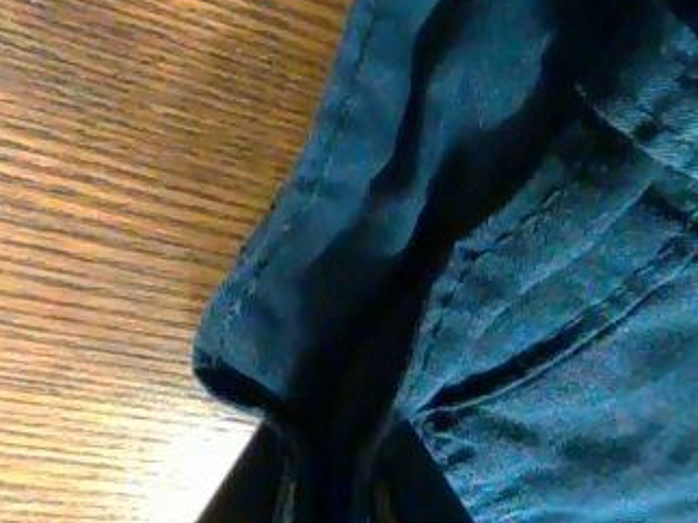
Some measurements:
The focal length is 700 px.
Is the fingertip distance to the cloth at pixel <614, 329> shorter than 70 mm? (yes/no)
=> yes
